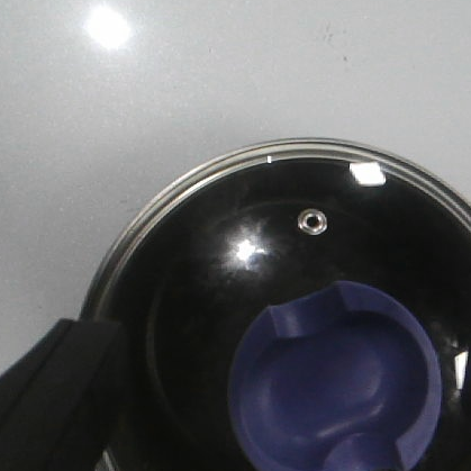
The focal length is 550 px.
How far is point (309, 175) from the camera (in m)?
0.212
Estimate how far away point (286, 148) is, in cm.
21.0
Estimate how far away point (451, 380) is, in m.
0.257
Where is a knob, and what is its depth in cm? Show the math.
Location: (334, 402)
Endpoints: (234, 434), (434, 347)
Size in the image = sqrt((434 - 234)**2 + (434 - 347)**2) = 218 px
Physical size ~ 6.1 cm
Distance = focal length * physical size / size in the image = 550 * 6.1 / 218 = 15.4 cm
